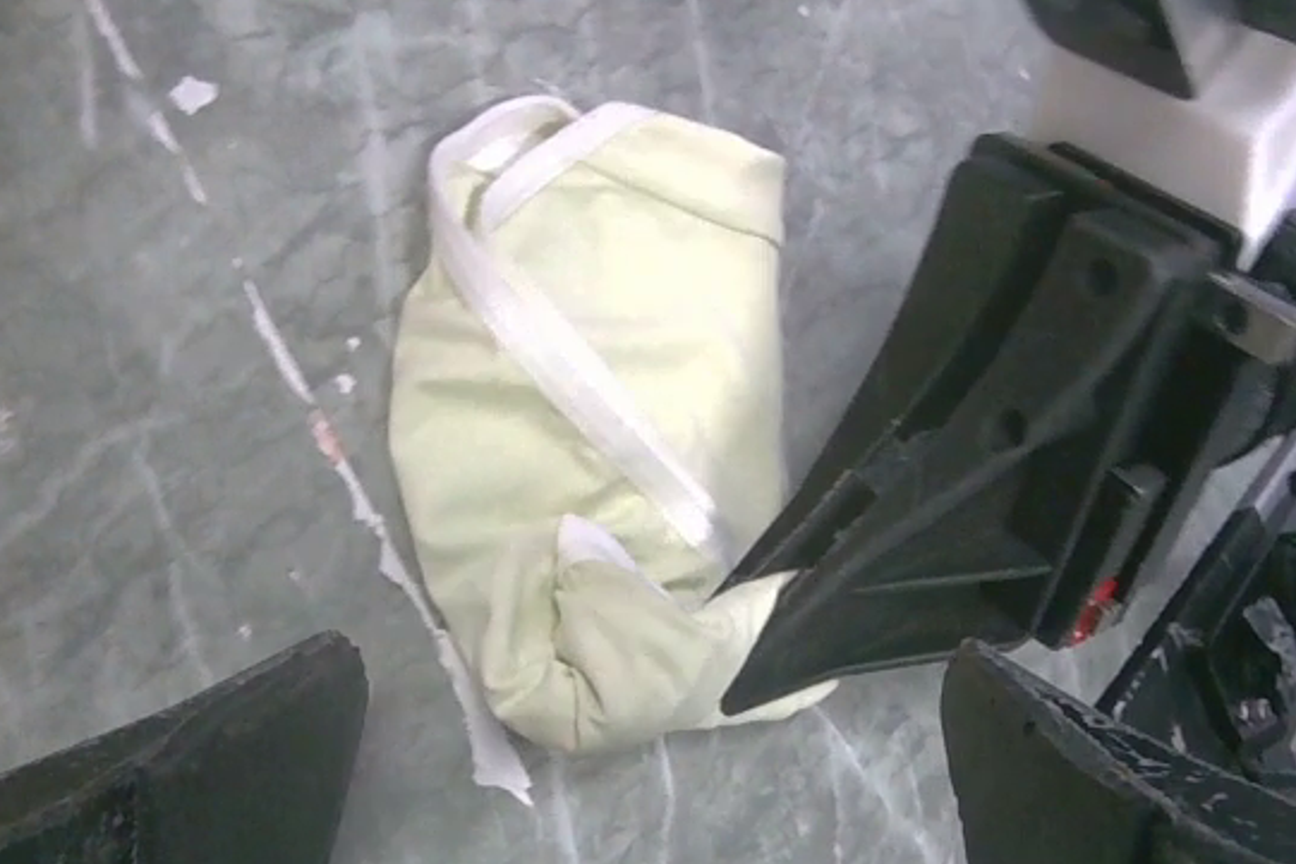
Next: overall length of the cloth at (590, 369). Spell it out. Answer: Six inches.
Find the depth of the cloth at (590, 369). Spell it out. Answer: Nine inches.
